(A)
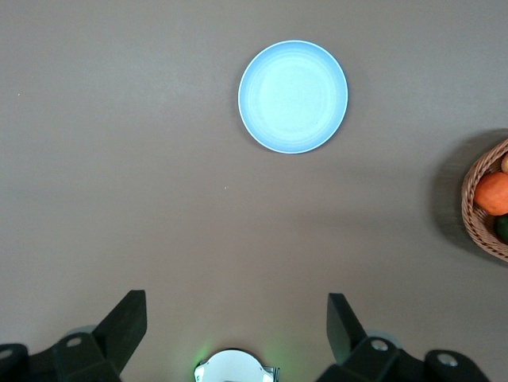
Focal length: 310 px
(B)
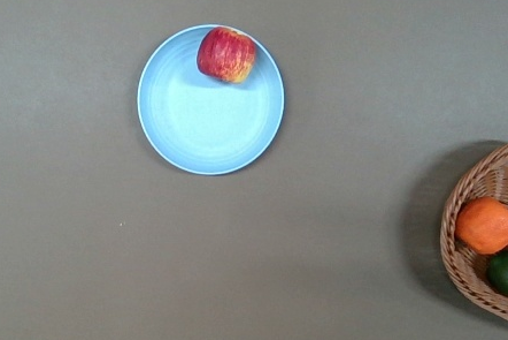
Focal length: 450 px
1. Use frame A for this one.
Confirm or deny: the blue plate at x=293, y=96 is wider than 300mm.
No.
